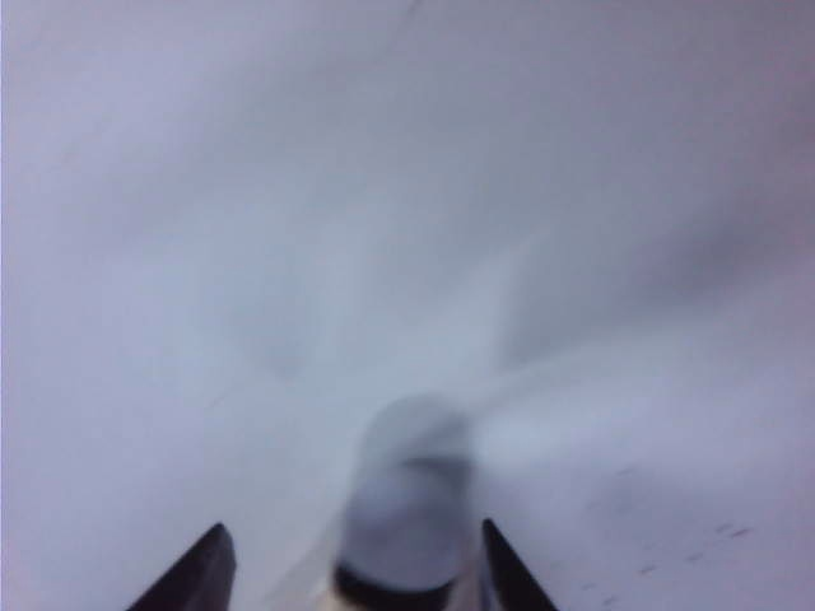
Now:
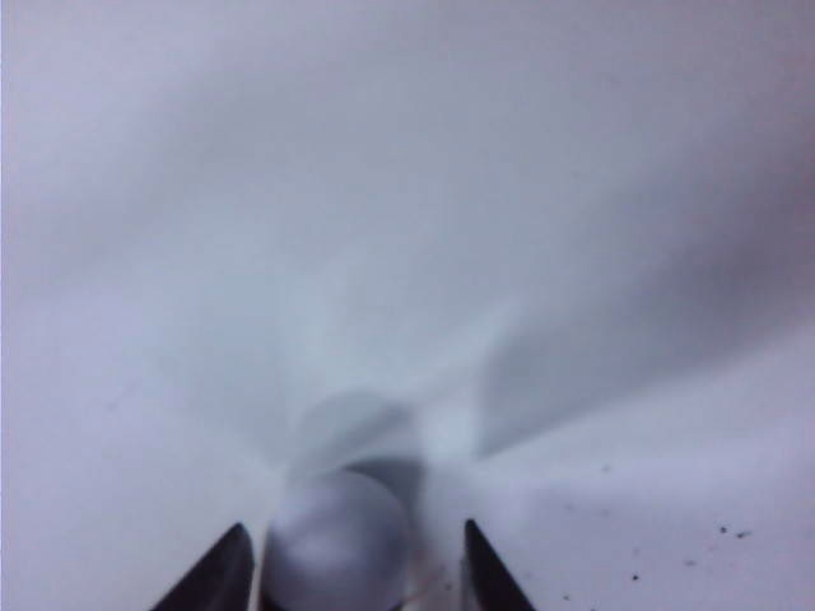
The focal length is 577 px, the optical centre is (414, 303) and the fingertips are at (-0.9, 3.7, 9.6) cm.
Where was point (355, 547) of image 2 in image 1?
[411, 533]
